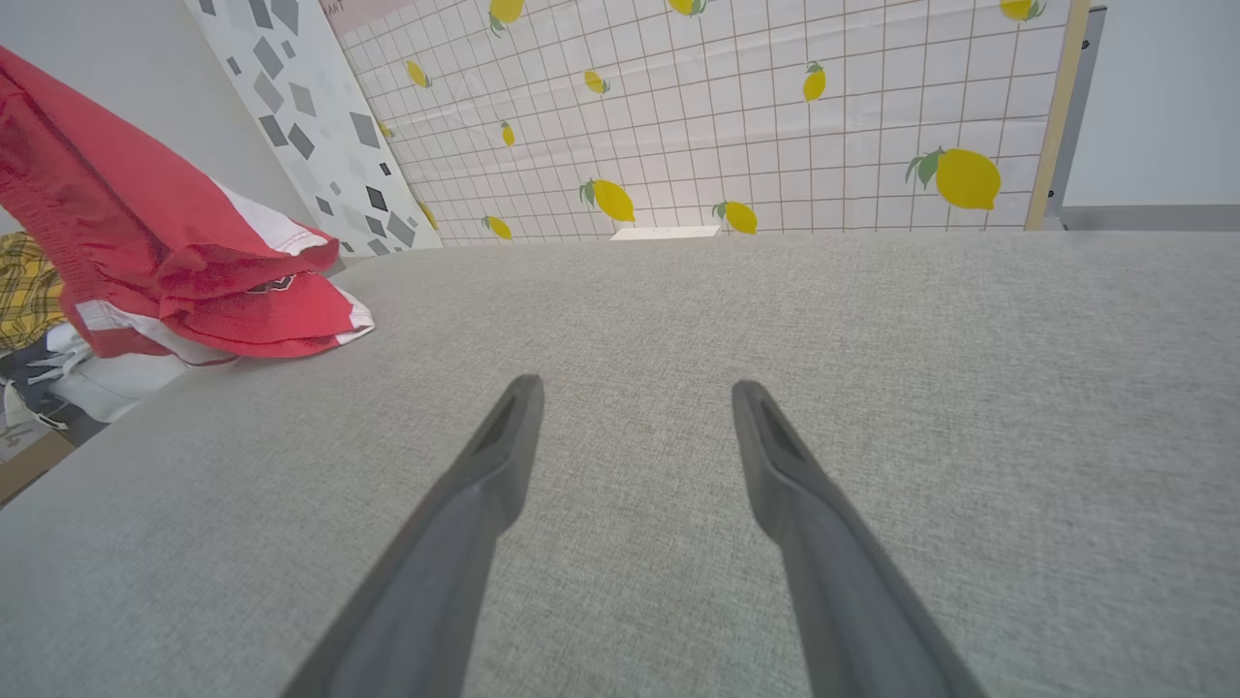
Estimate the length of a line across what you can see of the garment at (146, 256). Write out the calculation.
Real size ≈ 14.1 cm
Edges: (94, 348), (196, 169)
Size in the image = √((196 − 94)² + (348 − 169)²) = 206 px
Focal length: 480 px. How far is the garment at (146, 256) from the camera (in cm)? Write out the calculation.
Depth = focal length × real size ÷ size in the image = 480 × 14.1 ÷ 206 = 32.9 cm
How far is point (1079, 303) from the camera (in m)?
0.203
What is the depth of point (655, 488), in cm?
17.6
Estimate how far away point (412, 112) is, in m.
1.041
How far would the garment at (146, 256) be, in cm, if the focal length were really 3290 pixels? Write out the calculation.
Depth = focal length × real size ÷ size in the image = 3290 × 14.1 ÷ 206 = 225.2 cm
